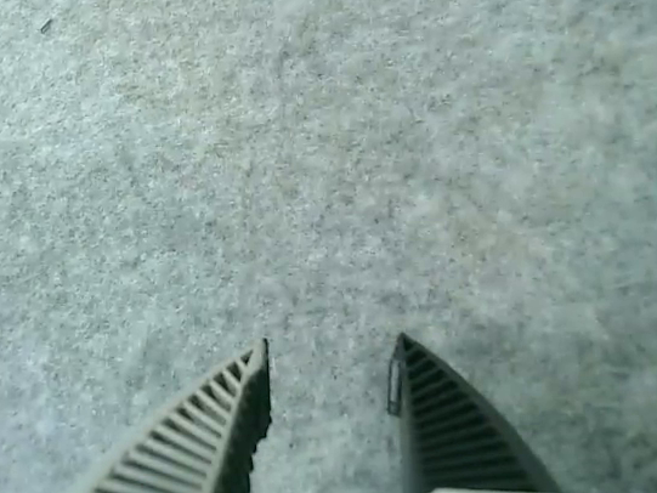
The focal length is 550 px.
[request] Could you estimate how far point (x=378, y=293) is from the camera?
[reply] approximately 16.4 centimetres
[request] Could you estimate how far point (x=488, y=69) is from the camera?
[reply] approximately 17.8 centimetres
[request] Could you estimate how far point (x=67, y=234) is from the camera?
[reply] approximately 20.5 centimetres
